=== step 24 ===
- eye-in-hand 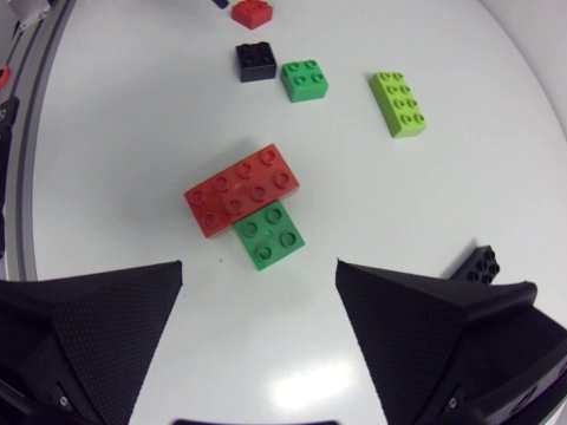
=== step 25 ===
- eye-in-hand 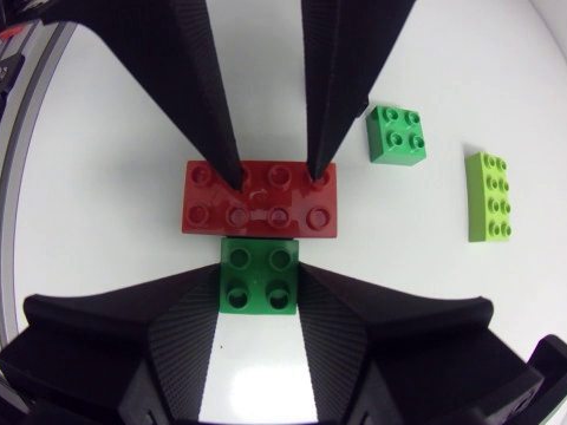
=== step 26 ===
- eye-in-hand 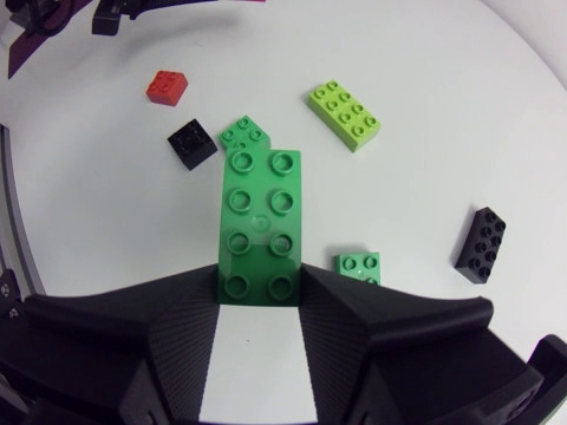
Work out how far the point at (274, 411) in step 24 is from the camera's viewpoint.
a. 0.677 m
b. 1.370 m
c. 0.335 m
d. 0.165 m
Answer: d. 0.165 m
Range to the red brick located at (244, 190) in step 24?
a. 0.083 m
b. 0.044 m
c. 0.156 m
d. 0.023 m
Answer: c. 0.156 m
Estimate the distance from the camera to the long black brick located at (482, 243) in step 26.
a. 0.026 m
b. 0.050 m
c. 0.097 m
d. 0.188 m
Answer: d. 0.188 m
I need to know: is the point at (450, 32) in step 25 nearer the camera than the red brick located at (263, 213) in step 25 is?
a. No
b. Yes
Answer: a. No
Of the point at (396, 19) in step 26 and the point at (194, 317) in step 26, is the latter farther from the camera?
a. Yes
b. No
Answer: b. No
